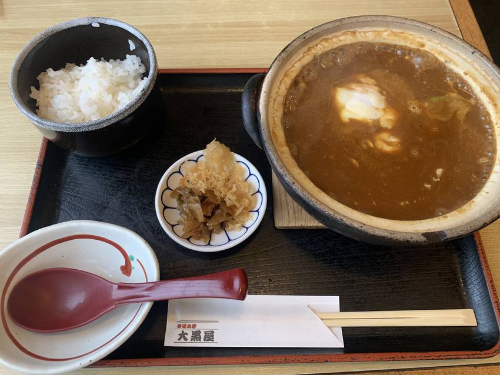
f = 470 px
Q: Which of these two is the bigger thing: the white steamed rice located at (88, 89), the red plastic spoon located at (102, 296)?
A: I think the red plastic spoon.
Q: For my lab report, what is the width of the chopsticks located at (400, 318)?
A: That'd be about 1.2 centimetres.
Q: How wide is the white ceramic dish located at (224, 236) where the fingers would close on it?
A: Best guess: 9.1 centimetres.
Q: Is the red plastic spoon located at (102, 296) nearer to the camera than the white steamed rice located at (88, 89), or the other way round?
A: The red plastic spoon is in front.
Q: How wide is the curry broth located at (388, 130) from the gripper's point of view?
A: 17.2 centimetres
